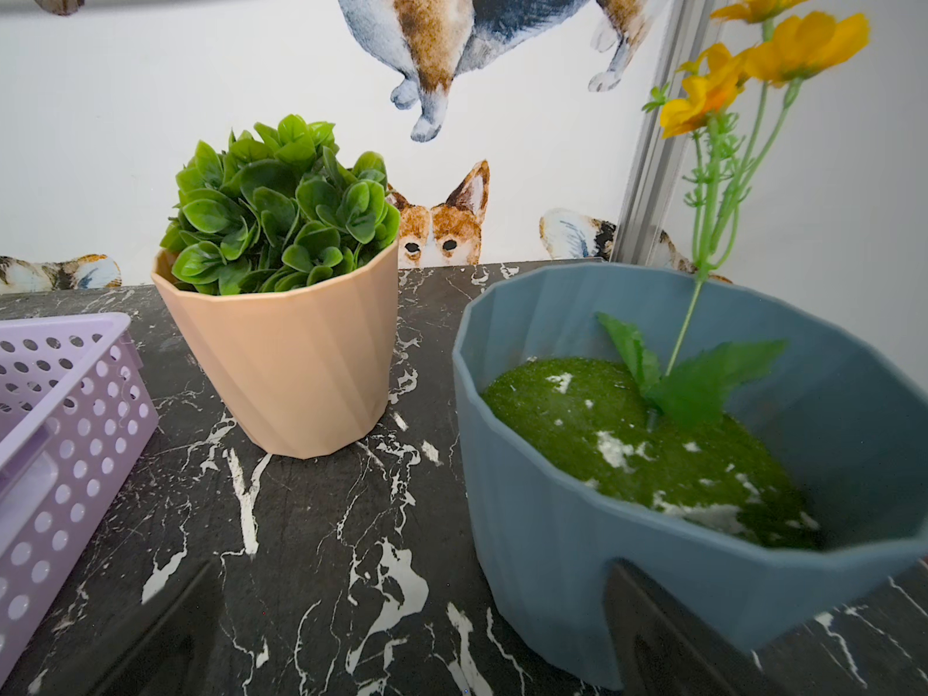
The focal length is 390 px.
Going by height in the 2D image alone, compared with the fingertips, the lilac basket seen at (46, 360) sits higher.
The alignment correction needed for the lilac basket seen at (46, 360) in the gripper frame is 0.249 metres to the left and 0.033 metres down.
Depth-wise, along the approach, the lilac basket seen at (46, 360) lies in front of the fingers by 0.171 metres.
